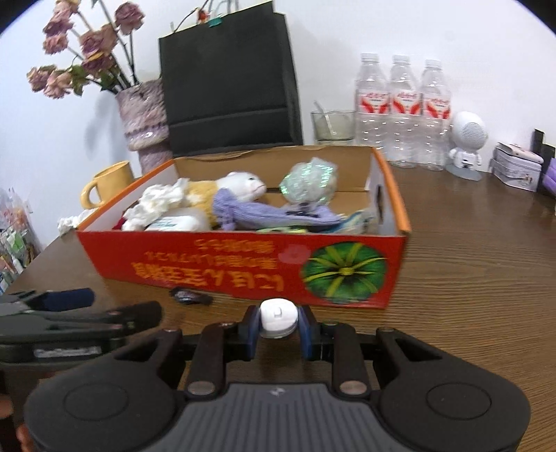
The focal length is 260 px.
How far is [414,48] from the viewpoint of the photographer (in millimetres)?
339

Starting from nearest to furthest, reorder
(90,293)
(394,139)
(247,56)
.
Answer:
(90,293) → (247,56) → (394,139)

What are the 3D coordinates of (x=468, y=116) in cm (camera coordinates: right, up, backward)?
(35.9, 25.2, -34.4)

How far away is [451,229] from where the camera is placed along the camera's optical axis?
0.879 ft

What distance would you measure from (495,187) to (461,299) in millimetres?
354

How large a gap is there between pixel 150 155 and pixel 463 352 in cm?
63.0

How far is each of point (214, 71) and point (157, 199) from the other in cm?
29.2

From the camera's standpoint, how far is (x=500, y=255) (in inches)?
8.51

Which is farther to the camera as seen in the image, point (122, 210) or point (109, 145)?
point (109, 145)

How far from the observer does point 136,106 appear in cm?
42.3

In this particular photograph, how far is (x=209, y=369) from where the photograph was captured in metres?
0.063

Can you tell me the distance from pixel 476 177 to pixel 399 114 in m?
0.205

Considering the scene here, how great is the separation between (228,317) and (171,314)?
2.21 inches

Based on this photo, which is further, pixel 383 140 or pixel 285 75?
pixel 383 140

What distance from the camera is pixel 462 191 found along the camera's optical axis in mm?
354

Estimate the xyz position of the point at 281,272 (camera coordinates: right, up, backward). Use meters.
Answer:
(0.001, -0.017, -0.186)

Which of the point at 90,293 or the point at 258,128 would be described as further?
the point at 258,128

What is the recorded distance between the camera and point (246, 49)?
0.337 meters

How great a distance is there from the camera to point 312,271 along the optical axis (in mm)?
178

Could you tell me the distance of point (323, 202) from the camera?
329 mm

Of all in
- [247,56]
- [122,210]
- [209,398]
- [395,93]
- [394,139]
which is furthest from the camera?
[394,139]

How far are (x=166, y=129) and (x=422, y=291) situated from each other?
0.555m

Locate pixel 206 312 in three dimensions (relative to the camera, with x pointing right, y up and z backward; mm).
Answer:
(-63, -54, -212)
